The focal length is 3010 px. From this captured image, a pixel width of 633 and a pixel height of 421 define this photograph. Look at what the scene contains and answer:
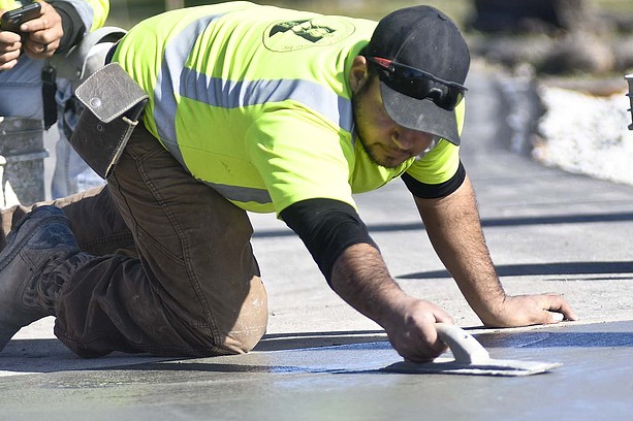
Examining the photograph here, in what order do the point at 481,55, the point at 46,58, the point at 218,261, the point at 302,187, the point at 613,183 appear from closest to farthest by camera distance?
the point at 302,187
the point at 218,261
the point at 46,58
the point at 613,183
the point at 481,55

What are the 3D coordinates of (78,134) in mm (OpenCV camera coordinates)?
(-729, -233, 9233)

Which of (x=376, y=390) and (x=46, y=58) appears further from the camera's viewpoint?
(x=46, y=58)

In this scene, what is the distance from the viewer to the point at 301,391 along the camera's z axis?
320 inches

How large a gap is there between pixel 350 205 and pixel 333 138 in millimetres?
182

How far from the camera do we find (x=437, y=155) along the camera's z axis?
8.69 metres

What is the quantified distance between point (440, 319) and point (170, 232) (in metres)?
1.68

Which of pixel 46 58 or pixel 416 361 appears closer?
pixel 416 361

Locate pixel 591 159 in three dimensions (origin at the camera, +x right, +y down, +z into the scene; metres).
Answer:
(1.62, -0.30, 17.74)

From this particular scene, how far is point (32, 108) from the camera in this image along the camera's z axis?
11845mm

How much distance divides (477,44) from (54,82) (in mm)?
20196

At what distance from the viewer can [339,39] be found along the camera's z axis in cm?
817

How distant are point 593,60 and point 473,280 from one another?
16.3m

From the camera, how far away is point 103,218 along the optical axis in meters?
10.4

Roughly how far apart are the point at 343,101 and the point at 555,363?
1.01 meters

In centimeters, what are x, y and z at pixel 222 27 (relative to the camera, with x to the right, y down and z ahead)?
(-27, -53, 870)

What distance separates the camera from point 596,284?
427 inches

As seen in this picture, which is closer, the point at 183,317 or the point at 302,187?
the point at 302,187

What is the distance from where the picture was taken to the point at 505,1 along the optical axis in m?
32.7

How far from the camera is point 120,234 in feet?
33.8

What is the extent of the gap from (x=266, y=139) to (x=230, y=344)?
1.77 metres

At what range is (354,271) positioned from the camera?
24.7 feet

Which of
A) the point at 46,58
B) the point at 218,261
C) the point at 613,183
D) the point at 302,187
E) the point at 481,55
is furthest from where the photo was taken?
the point at 481,55
